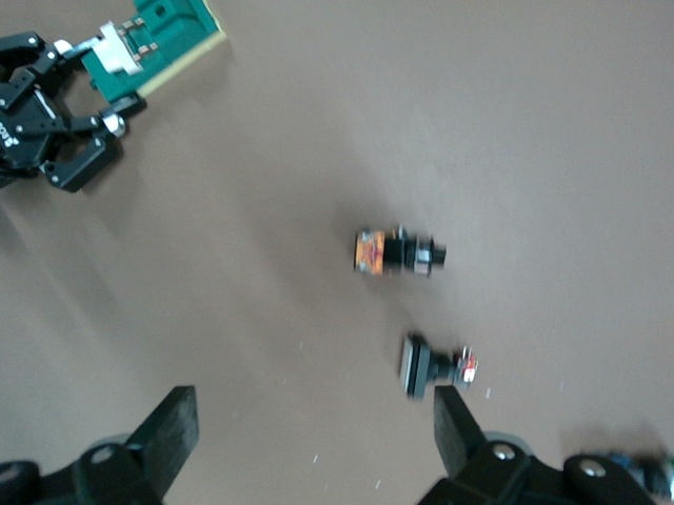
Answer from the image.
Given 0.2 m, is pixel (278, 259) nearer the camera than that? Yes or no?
no

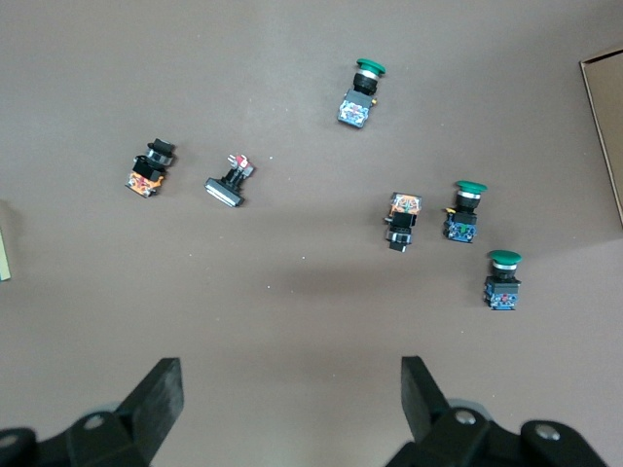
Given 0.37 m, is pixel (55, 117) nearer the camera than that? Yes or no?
no

